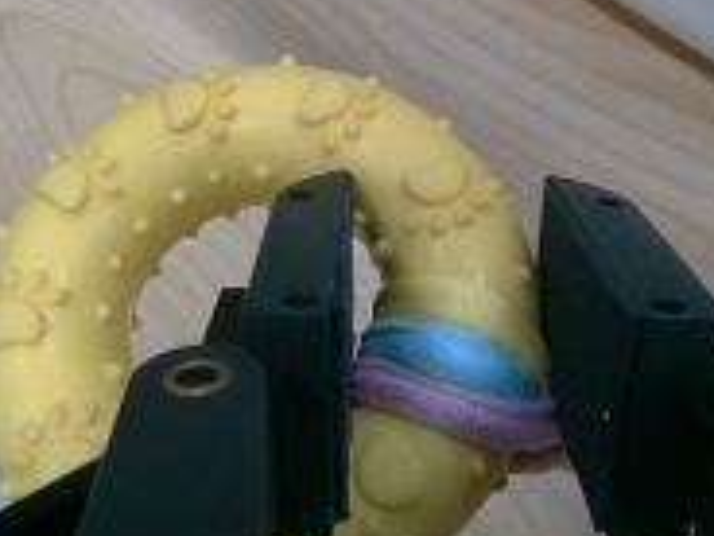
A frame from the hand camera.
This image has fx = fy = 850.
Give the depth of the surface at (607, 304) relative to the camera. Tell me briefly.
Somewhere near 7.9 cm.
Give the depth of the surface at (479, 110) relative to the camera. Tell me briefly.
Somewhere near 21.2 cm.
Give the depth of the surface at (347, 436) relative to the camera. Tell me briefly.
Somewhere near 8.3 cm.
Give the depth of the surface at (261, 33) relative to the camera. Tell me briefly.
Somewhere near 22.7 cm.
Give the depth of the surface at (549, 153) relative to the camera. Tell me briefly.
Somewhere near 20.6 cm.
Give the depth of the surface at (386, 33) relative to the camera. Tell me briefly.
Somewhere near 22.4 cm.
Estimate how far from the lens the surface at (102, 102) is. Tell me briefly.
22.1 cm or so.
